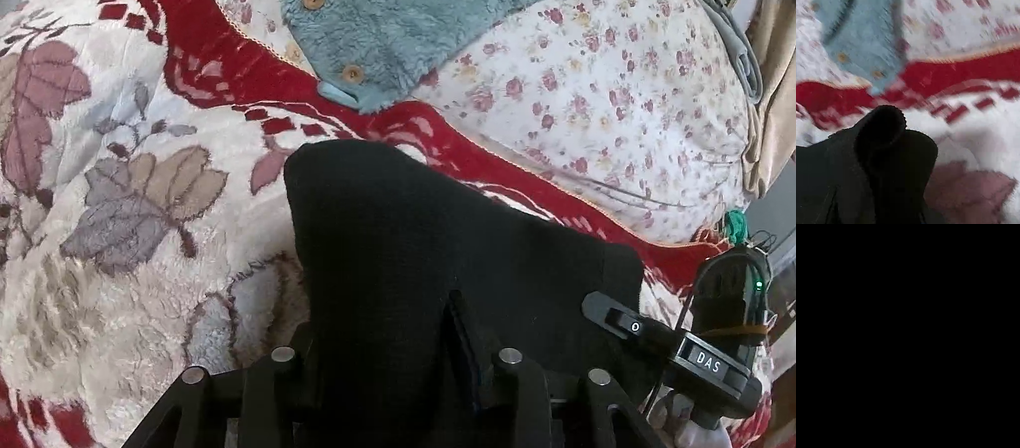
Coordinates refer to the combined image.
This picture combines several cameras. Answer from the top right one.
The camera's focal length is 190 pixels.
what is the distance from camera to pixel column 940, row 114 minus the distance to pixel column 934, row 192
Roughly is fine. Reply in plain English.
The difference in camera distance, pixel column 940, row 114 minus pixel column 934, row 192, is 0.08 meters.
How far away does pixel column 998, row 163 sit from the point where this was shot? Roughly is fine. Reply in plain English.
The camera sees pixel column 998, row 163 at a depth of 0.14 meters.
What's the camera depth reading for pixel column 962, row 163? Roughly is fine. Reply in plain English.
From where the picture was taken, pixel column 962, row 163 is about 0.16 meters away.
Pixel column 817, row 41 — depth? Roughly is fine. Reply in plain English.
The range from the camera to pixel column 817, row 41 is 0.52 meters.
